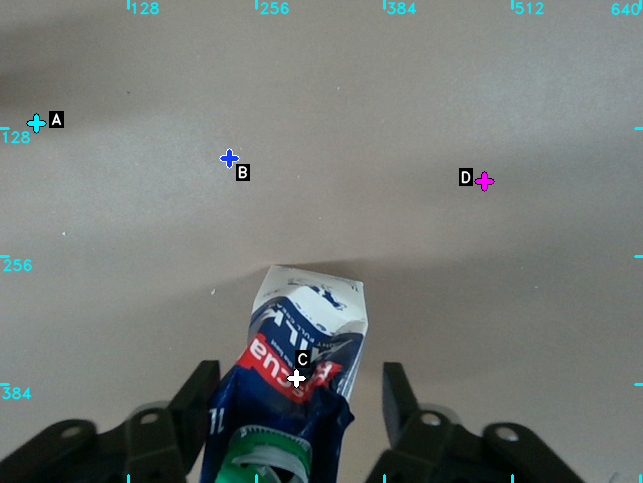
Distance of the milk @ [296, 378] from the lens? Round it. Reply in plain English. Approximately 16 centimetres.
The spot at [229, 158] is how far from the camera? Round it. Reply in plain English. It's about 30 centimetres away.
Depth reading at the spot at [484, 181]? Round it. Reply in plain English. It's about 29 centimetres away.
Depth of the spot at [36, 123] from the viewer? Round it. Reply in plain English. Maybe 30 centimetres.
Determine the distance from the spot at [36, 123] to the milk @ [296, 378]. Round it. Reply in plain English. My estimate is 29 centimetres.
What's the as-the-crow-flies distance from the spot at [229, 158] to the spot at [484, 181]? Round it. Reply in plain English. Close to 19 centimetres.
